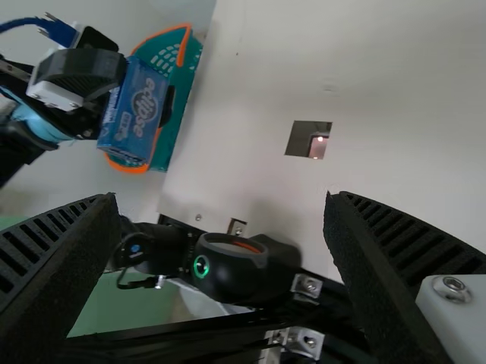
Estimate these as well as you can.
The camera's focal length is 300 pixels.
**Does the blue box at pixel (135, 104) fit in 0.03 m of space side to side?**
Nope

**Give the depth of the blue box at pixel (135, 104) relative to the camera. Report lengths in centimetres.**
Its depth is about 23.2 cm.

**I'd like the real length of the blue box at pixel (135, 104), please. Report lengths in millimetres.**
78 mm, roughly.

